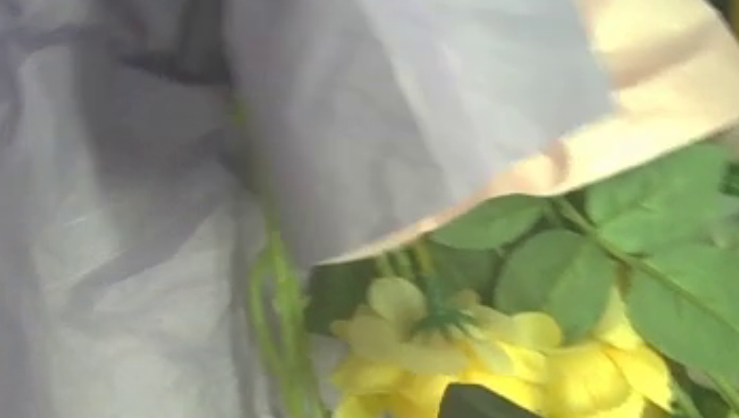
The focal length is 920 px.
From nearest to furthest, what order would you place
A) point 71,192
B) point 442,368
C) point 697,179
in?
point 442,368 < point 71,192 < point 697,179

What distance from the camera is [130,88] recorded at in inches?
11.05

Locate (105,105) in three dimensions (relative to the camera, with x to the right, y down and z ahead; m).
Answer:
(-0.081, -0.032, 0.277)

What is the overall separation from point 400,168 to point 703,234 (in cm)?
16.0

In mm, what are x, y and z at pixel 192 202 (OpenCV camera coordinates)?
(-57, -2, 292)

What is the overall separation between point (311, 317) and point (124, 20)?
0.109 metres

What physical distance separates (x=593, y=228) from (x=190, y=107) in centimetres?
12.8

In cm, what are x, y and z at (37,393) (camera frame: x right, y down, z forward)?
(-10.3, 5.7, 27.1)

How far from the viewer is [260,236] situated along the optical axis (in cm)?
30.4

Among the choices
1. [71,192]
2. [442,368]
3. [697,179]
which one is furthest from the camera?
[697,179]

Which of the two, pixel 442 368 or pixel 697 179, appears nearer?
pixel 442 368

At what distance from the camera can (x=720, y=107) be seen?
0.989ft

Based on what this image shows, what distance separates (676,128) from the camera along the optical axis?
0.291 meters

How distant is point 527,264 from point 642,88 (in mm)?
59

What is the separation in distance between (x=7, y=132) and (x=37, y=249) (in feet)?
0.119

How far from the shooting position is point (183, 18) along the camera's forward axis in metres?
0.287

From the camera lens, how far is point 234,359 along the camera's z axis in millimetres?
302

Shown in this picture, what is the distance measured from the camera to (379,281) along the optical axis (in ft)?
0.913

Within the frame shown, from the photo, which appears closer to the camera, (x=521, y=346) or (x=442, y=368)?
(x=442, y=368)

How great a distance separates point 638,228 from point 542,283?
3.3 centimetres

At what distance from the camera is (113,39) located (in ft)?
0.909

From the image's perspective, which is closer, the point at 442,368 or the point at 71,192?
the point at 442,368

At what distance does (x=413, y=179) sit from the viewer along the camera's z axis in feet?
0.584
